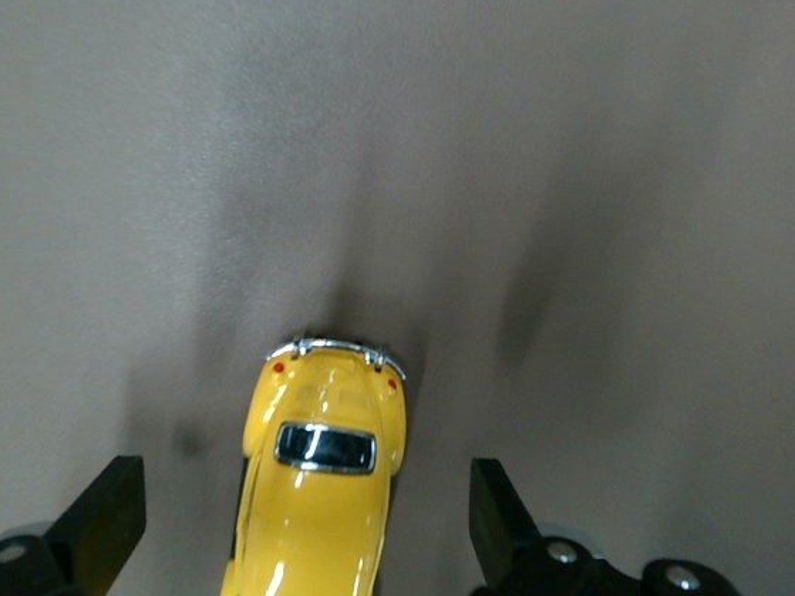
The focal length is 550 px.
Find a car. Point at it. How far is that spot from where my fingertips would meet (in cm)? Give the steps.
Where the fingertips would meet: pixel (309, 469), depth ≈ 16.4 cm
Car: pixel (326, 424), depth ≈ 14.2 cm
Ahead = object depth - fingertip depth = 14.2 - 16.4 = -2.2 cm
Right of the fingertips ≈ 0.6 cm
Down from the fingertips ≈ -2.0 cm
Total distance = √(ahead² + right² + down²) = √((-2.2)² + 0.6² + (-2.0)²) = 3.0 cm
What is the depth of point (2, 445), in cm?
17.3
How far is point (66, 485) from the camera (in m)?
0.17
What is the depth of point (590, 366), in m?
0.17
